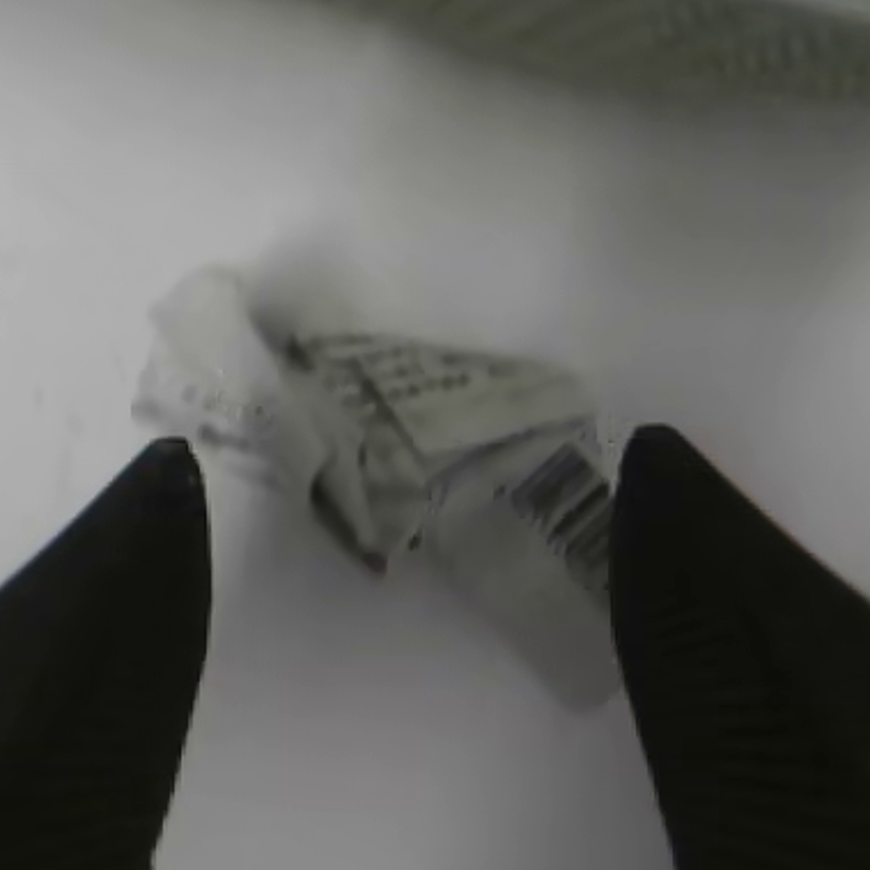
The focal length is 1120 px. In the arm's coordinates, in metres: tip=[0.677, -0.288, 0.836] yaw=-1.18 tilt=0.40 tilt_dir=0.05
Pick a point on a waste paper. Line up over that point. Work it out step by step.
Waste paper: at (379, 425)
Where the gripper would land: (382, 471)
Offset right in the image ≈ 0.000 m
Offset up in the image ≈ 0.005 m
Image right, in the arm's axes = (cos(yaw), sin(yaw)) = (cos(-1.18), sin(-1.18)) = (0.381, -0.925)
Image up, in the arm's axes = (-sin(yaw), cos(yaw)) = (0.925, 0.381)
Move = offset right × image right + offset up × image up = 0.000 × (0.381, -0.925) + 0.005 × (0.925, 0.381) = (0.005, 0.002) m
New position = tip + move = (0.677, -0.288) + (0.005, 0.002) = (0.682, -0.286) m
Length of the move = √(0.005² + 0.002²) = 0.005 m
Lined up before moving (within 0.02 m)? 0.005 < 0.02, so yes
